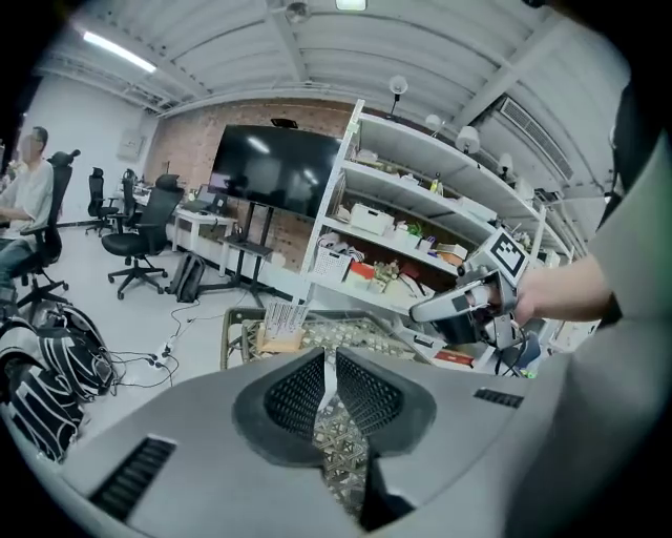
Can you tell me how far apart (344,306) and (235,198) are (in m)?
1.561

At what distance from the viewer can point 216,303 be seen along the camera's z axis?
1341 millimetres

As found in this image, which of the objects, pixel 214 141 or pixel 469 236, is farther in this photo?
pixel 214 141

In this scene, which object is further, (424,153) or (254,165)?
(254,165)

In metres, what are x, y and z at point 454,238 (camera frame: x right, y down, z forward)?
(1.392, -0.362, 1.541)

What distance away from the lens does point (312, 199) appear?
1258 mm

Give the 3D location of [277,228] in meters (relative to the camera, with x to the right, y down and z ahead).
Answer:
(-0.661, -0.490, 1.802)

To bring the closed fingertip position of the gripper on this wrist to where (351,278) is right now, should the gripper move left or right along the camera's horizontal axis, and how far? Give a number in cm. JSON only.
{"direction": "right", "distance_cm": 12.7}

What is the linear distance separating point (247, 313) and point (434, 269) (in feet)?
6.022

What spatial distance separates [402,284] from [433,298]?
3.420 ft

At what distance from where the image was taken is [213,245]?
1925mm

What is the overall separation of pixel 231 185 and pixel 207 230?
109.9 cm

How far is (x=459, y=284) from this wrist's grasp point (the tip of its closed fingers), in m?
0.237

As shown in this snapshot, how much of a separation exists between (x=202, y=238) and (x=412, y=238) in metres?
2.675

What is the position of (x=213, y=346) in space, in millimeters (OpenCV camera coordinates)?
(-856, 552, 910)

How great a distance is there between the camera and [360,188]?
142.7 centimetres

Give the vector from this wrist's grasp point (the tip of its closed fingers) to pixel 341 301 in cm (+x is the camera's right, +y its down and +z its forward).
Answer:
(8.7, 29.1, 158.2)

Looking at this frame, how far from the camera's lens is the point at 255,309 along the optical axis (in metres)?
0.483

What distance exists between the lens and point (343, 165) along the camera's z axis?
97.9 centimetres

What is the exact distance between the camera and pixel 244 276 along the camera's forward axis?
1.964m

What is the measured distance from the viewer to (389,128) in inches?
36.02

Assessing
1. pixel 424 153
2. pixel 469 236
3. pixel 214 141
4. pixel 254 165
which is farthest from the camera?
pixel 214 141

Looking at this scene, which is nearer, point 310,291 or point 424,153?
point 424,153

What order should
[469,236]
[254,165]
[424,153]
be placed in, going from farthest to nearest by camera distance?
[469,236], [254,165], [424,153]

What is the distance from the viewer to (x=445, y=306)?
17.3 cm

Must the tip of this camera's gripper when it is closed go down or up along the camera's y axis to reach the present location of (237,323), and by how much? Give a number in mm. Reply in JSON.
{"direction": "down", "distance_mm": 107}

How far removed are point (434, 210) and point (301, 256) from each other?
57.15 inches
